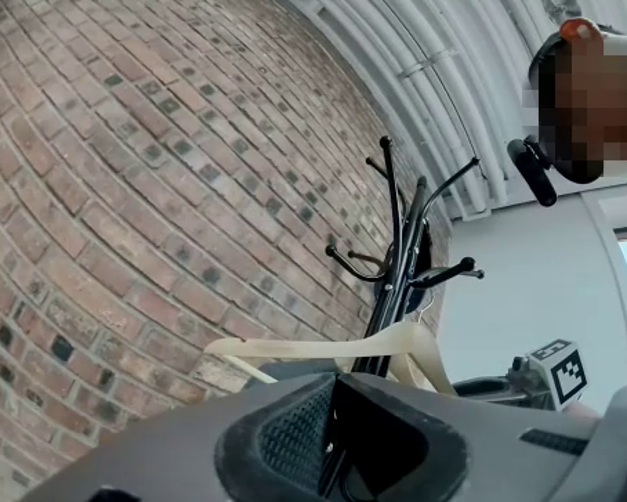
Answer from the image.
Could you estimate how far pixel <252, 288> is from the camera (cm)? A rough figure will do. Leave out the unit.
48
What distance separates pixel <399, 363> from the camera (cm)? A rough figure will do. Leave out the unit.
31
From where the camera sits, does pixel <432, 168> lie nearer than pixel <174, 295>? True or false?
false
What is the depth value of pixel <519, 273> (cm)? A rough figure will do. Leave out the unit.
95
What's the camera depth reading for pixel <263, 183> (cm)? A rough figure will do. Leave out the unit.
55
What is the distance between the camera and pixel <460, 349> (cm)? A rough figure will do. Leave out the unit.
93
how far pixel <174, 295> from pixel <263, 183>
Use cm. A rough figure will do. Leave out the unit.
35
